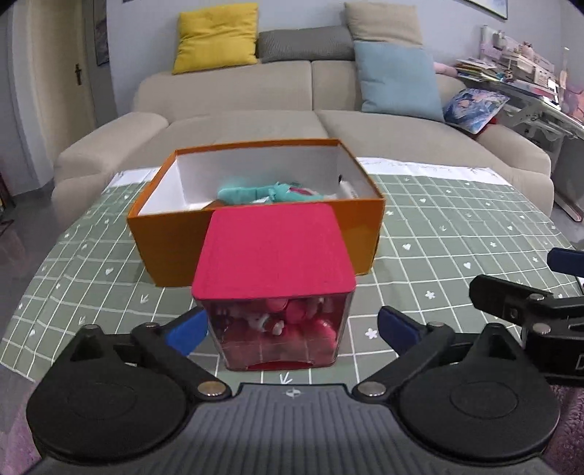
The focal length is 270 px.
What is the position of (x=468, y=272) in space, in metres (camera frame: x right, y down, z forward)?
(0.257, 0.042, 0.337)

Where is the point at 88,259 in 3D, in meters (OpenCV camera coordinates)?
(-0.340, 0.027, 0.361)

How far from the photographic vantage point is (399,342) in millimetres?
105

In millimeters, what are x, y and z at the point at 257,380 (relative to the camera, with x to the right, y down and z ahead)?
(-33, 129, 234)

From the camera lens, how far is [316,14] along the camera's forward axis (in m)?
1.057

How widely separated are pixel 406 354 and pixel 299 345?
0.163 m

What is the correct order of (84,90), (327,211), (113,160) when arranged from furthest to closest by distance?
(84,90) > (113,160) > (327,211)

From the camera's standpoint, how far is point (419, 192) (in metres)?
0.524

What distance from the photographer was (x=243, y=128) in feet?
2.912

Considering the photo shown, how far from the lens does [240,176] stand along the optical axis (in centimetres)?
45.4

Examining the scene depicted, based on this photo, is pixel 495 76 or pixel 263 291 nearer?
pixel 263 291

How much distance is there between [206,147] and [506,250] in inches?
21.66

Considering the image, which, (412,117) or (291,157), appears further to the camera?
(412,117)

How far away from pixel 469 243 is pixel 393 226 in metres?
0.141

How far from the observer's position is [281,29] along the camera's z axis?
110.8 centimetres

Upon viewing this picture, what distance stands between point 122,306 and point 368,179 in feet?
1.138

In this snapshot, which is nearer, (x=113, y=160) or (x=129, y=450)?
(x=129, y=450)

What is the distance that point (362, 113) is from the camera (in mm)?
1018

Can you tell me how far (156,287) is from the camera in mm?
322

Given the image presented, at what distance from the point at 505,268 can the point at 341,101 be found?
1.087m

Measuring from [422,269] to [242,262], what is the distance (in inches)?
10.33

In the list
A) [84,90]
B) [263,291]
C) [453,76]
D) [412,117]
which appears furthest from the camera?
[84,90]

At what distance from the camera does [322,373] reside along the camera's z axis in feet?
0.786
